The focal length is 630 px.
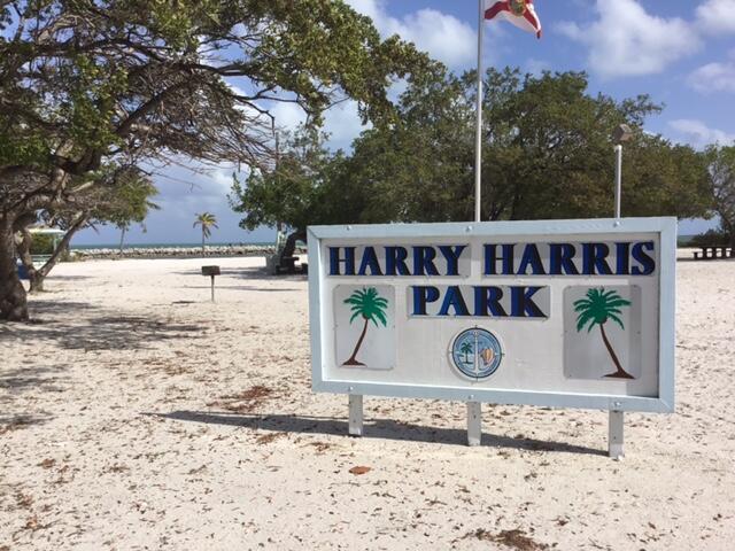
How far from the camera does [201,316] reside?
14.0 meters

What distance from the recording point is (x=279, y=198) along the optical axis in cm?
3284

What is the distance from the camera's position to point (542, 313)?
4.59 m

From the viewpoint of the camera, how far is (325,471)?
14.4ft

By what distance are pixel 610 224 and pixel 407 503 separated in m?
2.29

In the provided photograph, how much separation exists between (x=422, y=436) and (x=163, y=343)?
6.36 m

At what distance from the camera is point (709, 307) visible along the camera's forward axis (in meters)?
13.6

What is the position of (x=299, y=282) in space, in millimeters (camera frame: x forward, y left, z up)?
(25203, 2729, -298)

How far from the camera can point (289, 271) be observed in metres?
31.7

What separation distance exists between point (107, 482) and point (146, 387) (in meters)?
2.95

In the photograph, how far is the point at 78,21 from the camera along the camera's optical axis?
853cm

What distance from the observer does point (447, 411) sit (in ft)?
19.5

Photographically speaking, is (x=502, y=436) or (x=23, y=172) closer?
(x=502, y=436)

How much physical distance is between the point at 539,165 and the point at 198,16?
20.2 metres

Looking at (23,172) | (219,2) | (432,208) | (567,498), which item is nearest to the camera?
(567,498)

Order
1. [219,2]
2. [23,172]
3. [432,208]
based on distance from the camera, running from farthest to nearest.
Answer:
[432,208] → [23,172] → [219,2]

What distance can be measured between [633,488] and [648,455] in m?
0.70

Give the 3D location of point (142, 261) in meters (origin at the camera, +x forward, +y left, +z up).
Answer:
(54.78, 19.49, 1.25)

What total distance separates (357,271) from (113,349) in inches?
240

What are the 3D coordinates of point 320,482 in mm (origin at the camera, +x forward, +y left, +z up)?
(4180, 308, -1373)

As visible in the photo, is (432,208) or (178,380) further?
(432,208)

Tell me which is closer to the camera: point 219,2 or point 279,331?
point 219,2

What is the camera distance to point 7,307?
12.7 m
